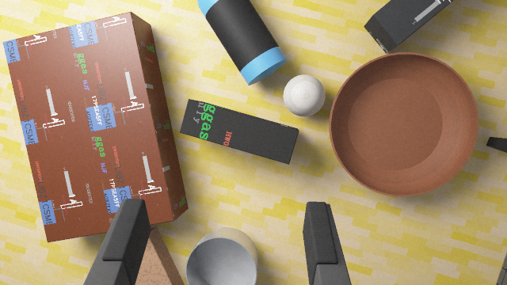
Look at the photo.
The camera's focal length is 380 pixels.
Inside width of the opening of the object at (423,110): 14 centimetres
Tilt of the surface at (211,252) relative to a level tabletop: 0 degrees
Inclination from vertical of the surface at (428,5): 90 degrees
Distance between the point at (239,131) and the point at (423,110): 19 centimetres
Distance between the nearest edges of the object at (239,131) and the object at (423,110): 3 centimetres
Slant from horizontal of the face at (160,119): 90 degrees
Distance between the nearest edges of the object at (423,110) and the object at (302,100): 1 centimetre
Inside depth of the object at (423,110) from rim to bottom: 3 centimetres
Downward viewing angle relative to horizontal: 83 degrees
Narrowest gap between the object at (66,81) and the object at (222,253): 3 centimetres
